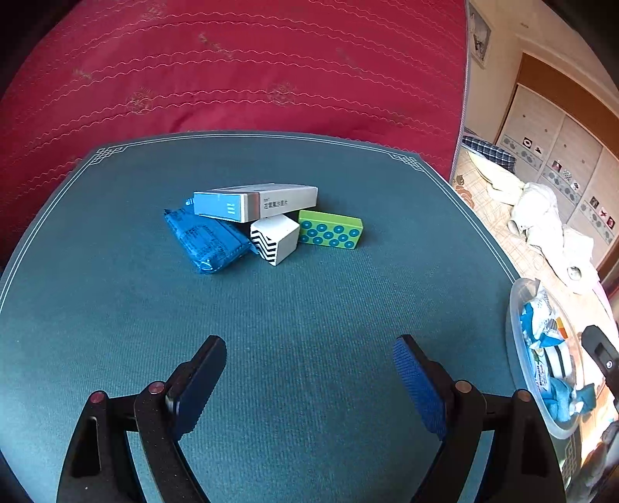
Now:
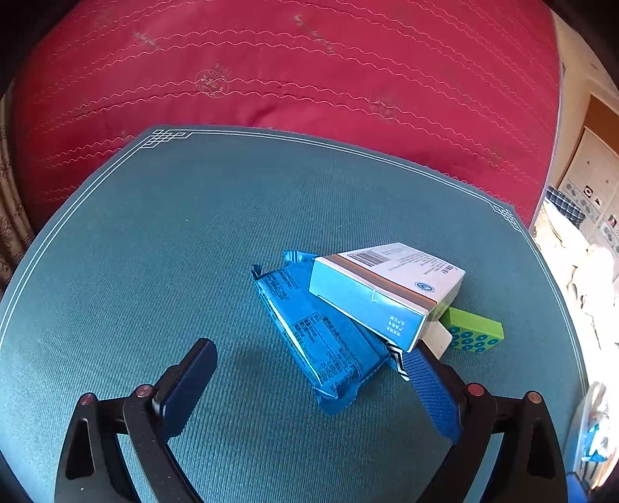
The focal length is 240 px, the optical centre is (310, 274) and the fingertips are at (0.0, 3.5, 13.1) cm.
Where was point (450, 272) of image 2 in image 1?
[303, 187]
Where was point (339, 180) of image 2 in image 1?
[242, 159]
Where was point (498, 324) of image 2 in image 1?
[357, 219]
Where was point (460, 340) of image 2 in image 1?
[320, 235]
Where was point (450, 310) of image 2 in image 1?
[302, 210]
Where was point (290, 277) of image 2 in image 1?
[186, 210]
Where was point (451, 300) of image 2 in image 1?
[302, 202]
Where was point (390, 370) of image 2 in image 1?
[256, 257]
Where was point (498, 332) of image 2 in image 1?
[355, 223]
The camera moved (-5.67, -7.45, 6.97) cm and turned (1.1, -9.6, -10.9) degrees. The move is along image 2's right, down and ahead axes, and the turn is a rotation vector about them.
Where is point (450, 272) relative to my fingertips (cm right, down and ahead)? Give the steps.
Match in image 1: (303, 187)
Lens distortion: too large to triangulate
Estimated depth ≈ 14.4 cm
Right of the camera ≈ 9.5 cm
Down from the camera ≈ -0.1 cm
Offset = (right, down, depth) - fingertips = (9.5, -0.1, 14.4) - (0.0, 3.5, 13.1) = (9.5, -3.6, 1.3) cm
Is that point where the fingertips would close? no
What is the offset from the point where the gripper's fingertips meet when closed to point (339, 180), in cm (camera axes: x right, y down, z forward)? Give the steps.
Match in image 1: (242, 159)
Lens distortion: too large to triangulate
Estimated depth ≈ 26.7 cm
Right of the camera ≈ 3.4 cm
Down from the camera ≈ -11.0 cm
Offset = (right, down, depth) - fingertips = (3.4, -11.0, 26.7) - (0.0, 3.5, 13.1) = (3.4, -14.5, 13.6) cm
Is that point where the fingertips would close? no
